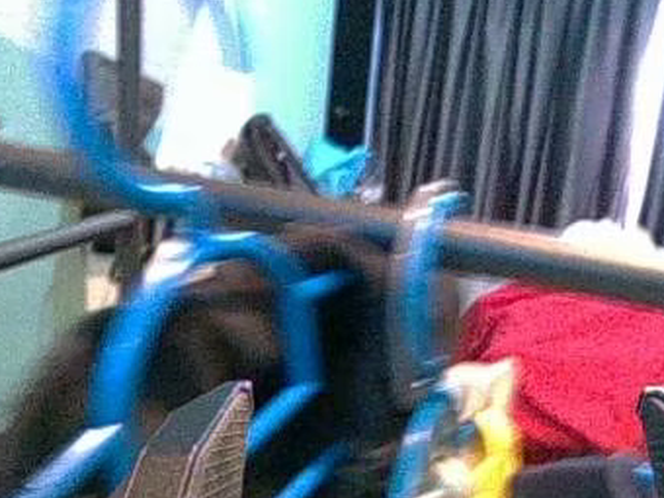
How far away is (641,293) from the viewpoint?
0.25 meters

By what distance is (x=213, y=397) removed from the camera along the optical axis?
104 mm

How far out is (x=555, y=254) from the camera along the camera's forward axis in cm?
24.9

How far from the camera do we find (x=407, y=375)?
0.774ft

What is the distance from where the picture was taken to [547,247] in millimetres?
251
